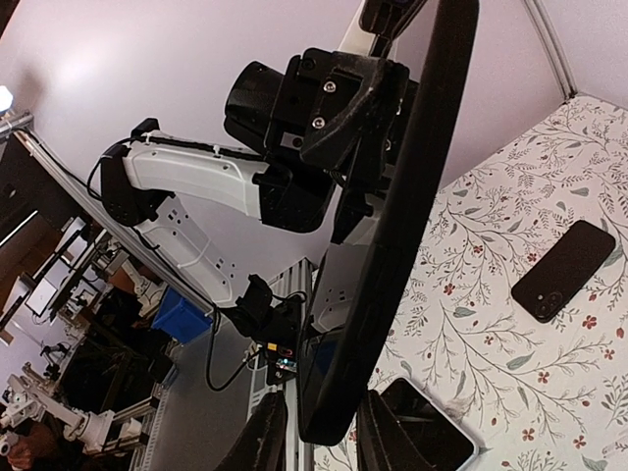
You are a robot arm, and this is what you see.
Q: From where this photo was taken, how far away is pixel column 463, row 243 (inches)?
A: Roughly 19.1 in.
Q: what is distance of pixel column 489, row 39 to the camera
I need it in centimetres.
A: Roughly 51.7 cm.
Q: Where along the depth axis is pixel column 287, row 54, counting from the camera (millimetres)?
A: Roughly 541 mm.
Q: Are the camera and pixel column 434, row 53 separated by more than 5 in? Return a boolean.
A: False
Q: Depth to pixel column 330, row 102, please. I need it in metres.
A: Roughly 0.168 m.
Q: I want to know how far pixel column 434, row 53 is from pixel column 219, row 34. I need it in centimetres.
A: Roughly 58.0 cm.
